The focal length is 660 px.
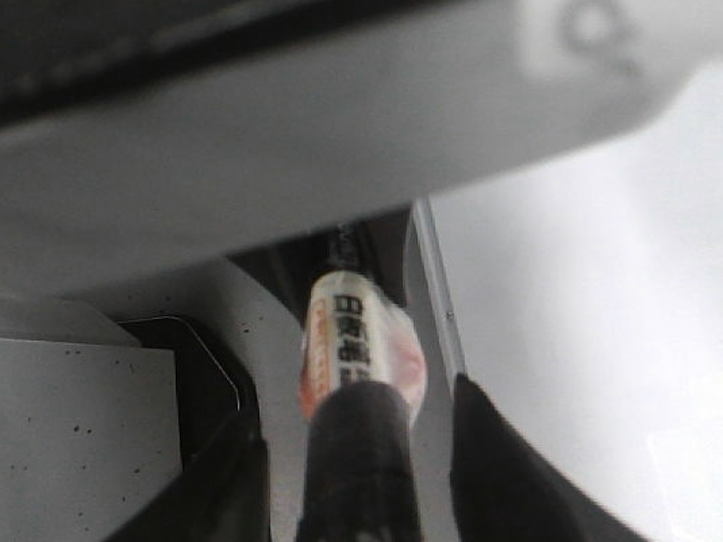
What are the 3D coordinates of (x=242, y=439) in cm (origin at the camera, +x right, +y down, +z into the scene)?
(-1.7, 2.5, 9.7)

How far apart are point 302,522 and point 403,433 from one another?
0.028 metres

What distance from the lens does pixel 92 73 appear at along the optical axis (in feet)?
0.244

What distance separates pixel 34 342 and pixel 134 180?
607 mm

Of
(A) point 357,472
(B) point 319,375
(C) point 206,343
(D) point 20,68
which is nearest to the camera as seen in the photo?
(D) point 20,68

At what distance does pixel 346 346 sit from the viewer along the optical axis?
0.142 metres

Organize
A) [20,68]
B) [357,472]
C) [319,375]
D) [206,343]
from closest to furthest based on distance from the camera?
[20,68] → [357,472] → [319,375] → [206,343]

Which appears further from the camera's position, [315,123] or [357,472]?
[357,472]

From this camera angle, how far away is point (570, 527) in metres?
0.075

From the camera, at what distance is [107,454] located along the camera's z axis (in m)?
0.708

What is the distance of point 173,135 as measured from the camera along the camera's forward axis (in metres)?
0.082

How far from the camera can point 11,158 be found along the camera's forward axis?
0.081m

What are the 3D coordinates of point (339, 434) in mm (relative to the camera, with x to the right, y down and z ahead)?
(-4, 29, 117)

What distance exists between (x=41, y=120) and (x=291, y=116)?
29 millimetres

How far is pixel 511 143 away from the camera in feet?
0.332

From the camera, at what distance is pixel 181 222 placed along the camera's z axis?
103 millimetres

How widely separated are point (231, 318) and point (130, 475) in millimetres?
453

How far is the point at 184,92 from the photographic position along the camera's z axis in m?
0.076

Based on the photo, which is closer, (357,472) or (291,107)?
(291,107)

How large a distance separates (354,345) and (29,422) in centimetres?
55.3

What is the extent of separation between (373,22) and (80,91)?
34 mm

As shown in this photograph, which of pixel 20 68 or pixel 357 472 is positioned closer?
pixel 20 68

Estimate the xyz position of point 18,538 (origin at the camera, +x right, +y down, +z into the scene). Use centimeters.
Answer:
(-28.6, 22.3, 55.5)
